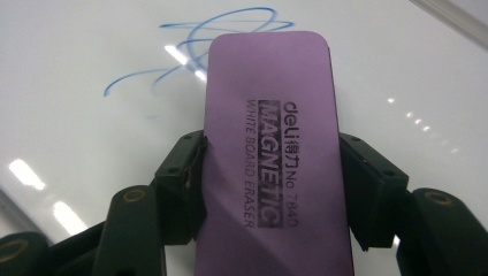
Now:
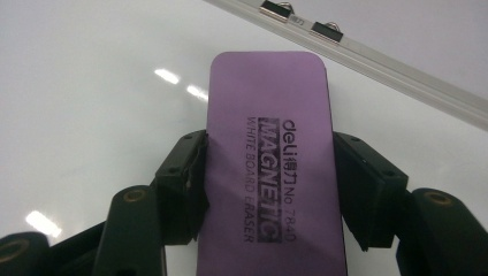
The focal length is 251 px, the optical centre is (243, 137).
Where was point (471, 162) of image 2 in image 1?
out of view
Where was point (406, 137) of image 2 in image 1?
[448, 63]
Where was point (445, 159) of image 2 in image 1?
[478, 86]
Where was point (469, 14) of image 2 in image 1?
out of view
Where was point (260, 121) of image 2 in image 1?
moved
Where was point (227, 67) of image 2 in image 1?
moved
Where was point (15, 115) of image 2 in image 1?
out of view
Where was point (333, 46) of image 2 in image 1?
out of view
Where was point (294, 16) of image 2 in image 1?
out of view
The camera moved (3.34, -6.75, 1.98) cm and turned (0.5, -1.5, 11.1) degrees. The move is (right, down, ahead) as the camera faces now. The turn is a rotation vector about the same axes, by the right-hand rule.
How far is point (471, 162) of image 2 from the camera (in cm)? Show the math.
Same point in image 1: out of view, so can't triangulate
Depth by eye ≈ 12.6 cm
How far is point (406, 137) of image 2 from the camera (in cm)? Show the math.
Same point in image 1: (448, 63)
Lens distortion: small
Without the rotation = (448, 63) rotated by (-0.5, 1.5, -11.1) degrees = (440, 24)
Shift in y = 24 - 137 = -113 px
Pixels from centre = 24 - 137 = -113 px
Depth = (focal length * move down - pixels from centre * move ahead) / shift = (251 * (-6.75) - (-113) * 1.98) / (-113) = (-1694.25 - (-223.74)) / (-113) = -1470.51 / (-113) = 13.0 cm
